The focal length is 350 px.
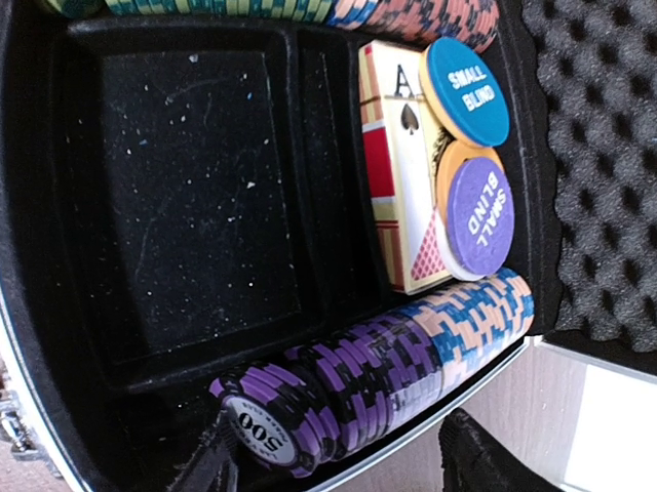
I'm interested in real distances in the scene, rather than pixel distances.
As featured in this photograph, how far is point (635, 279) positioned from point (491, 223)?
0.083 m

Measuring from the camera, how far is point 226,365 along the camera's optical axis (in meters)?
0.092

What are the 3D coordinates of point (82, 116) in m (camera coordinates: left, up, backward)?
(0.072, 0.037, -0.077)

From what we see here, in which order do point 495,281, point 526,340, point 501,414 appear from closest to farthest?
point 495,281
point 526,340
point 501,414

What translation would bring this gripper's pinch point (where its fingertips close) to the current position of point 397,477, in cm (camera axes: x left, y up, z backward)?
(-3.5, -7.9, -7.3)

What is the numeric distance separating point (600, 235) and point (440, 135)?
0.317 ft

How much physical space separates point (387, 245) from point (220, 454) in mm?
87

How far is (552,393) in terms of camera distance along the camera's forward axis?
293 mm

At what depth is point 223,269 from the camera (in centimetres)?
10.5

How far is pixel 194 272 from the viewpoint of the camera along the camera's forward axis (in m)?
0.100

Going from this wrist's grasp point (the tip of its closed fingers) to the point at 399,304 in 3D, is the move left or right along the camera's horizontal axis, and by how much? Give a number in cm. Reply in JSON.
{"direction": "right", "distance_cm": 2.3}

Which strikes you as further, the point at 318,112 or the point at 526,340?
the point at 526,340

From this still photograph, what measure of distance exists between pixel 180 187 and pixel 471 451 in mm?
107

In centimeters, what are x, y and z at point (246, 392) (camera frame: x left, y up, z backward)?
(2.3, -4.0, -8.6)

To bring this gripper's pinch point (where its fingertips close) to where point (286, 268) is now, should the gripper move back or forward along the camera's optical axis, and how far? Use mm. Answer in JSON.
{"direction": "forward", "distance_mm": 24}

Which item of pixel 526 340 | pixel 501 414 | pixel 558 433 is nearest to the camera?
pixel 526 340

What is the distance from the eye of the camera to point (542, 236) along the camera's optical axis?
152 millimetres

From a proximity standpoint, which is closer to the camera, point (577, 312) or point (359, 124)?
point (359, 124)

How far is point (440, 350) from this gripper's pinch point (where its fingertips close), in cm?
4.2

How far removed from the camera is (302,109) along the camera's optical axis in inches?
4.55

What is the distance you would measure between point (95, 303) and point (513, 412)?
0.297m

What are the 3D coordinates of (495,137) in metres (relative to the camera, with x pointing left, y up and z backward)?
(-0.063, 0.041, -0.122)

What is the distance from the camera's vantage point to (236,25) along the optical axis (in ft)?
0.285

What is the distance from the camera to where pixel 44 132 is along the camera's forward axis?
61 millimetres

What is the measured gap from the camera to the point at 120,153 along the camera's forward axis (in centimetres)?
8.5

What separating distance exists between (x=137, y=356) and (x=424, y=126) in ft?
0.410
